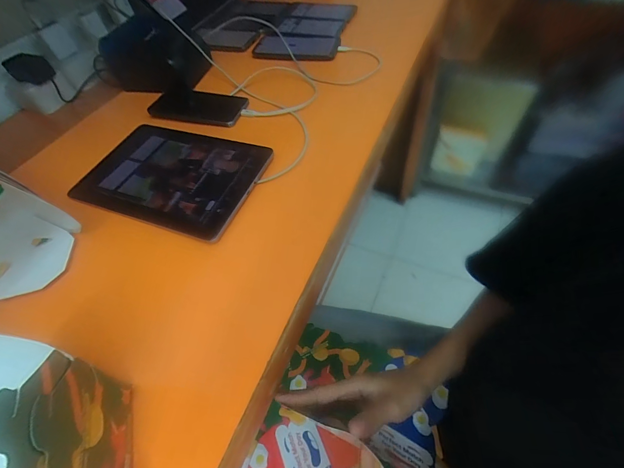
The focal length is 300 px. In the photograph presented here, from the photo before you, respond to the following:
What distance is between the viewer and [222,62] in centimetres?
64.3

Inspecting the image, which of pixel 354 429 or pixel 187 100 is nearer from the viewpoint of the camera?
pixel 354 429

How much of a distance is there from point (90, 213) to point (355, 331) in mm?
436

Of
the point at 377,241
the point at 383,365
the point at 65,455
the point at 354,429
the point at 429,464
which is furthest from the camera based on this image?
the point at 377,241

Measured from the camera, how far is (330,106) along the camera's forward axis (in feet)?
1.90

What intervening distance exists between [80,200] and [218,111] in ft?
0.92

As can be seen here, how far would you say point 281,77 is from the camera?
21.99 inches

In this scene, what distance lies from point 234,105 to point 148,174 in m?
0.21

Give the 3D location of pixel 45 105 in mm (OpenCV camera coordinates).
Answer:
(-490, -235, 548)

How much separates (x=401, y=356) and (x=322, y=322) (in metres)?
0.14

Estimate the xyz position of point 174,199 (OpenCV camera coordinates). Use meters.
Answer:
(-0.179, -0.045, 0.389)

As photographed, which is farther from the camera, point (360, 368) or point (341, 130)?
point (341, 130)

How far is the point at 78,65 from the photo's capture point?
1.880 ft

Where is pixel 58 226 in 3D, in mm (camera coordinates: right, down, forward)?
(-321, -9, 379)

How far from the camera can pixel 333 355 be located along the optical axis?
499mm

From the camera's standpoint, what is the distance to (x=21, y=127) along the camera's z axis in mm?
573

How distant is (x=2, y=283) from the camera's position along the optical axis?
13.13 inches

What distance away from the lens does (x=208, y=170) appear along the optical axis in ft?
1.34

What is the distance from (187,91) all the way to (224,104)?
72 mm

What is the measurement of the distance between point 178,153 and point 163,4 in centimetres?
50.5

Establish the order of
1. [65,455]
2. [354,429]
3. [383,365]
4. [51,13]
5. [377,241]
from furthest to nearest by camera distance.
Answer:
[377,241] → [51,13] → [383,365] → [354,429] → [65,455]

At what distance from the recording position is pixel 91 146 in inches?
19.91

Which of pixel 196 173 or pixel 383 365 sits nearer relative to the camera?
pixel 196 173
